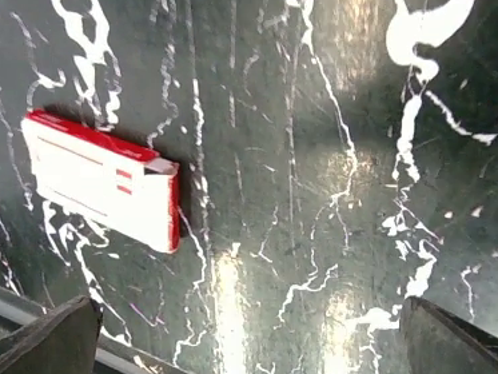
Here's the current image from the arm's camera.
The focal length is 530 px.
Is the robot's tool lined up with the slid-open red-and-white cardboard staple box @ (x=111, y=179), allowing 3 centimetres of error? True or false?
false
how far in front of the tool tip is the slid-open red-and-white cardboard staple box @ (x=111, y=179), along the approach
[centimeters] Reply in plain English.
The slid-open red-and-white cardboard staple box @ (x=111, y=179): 7.7 centimetres.
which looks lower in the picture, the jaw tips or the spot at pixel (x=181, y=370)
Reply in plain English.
In the picture, the spot at pixel (x=181, y=370) appears lower than the jaw tips.
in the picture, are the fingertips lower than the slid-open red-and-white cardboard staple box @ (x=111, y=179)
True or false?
True.
